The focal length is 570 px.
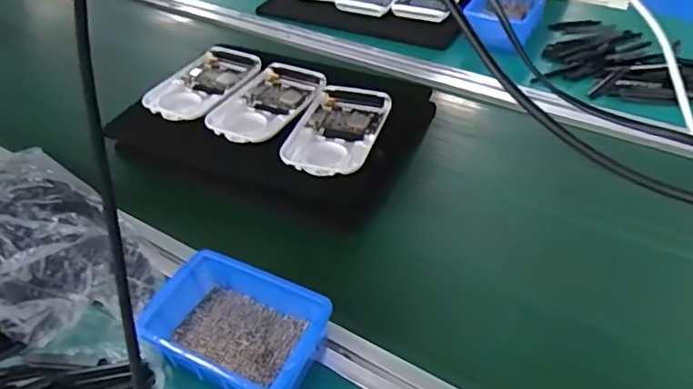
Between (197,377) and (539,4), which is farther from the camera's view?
(539,4)

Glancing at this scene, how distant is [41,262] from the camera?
50.1 centimetres

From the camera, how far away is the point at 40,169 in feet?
2.156

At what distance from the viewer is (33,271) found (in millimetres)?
504

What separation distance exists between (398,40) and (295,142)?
0.342 meters

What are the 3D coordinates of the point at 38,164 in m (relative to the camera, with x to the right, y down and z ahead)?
(-0.366, -0.035, 0.677)

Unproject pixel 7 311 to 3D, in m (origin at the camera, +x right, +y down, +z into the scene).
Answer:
(-0.288, 0.099, 0.483)

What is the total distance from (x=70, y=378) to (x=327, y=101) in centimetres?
40.9

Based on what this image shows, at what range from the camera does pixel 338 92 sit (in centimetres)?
71.7

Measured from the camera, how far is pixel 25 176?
1.955ft

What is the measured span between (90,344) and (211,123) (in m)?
0.280

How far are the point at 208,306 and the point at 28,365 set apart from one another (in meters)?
0.164

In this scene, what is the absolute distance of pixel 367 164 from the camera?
0.631 metres

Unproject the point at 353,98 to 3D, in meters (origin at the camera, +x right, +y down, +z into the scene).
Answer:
(0.008, -0.119, 0.704)

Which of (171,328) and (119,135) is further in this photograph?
(119,135)

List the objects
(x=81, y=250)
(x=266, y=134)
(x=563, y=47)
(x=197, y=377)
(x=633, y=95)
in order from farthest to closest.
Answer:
(x=563, y=47), (x=633, y=95), (x=266, y=134), (x=81, y=250), (x=197, y=377)

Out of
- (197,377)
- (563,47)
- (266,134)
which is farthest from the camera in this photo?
(563,47)

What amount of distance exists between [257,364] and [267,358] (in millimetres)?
11

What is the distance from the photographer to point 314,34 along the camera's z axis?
891 millimetres

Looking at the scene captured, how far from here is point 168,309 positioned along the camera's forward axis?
49.7cm

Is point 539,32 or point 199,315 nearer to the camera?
point 199,315

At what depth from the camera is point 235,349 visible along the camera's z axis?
1.599 ft

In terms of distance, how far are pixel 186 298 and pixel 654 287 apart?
510 millimetres
